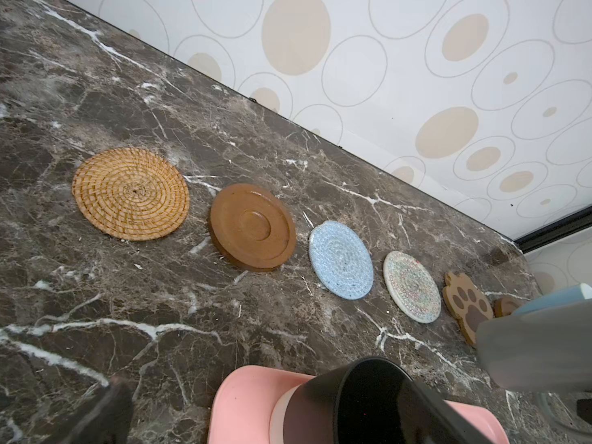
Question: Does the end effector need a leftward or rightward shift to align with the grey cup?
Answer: right

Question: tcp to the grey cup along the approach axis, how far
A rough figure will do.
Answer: 13 cm

